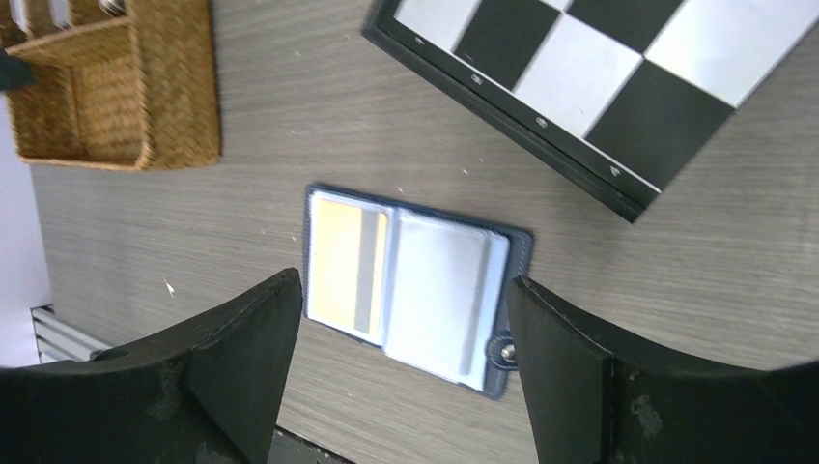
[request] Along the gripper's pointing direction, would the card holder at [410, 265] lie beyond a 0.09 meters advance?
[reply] No.
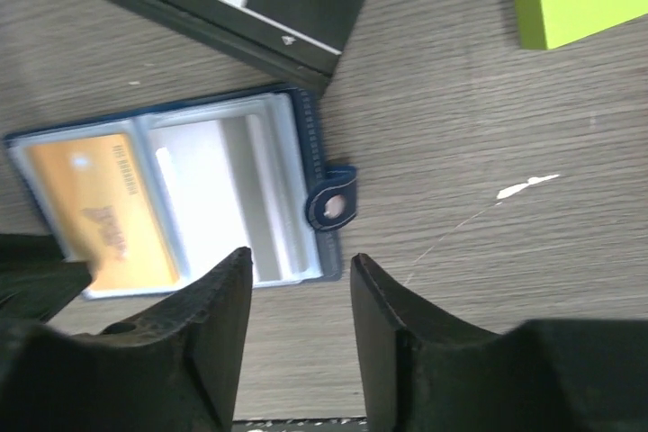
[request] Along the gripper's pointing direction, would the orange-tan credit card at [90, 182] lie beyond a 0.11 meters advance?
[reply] No.
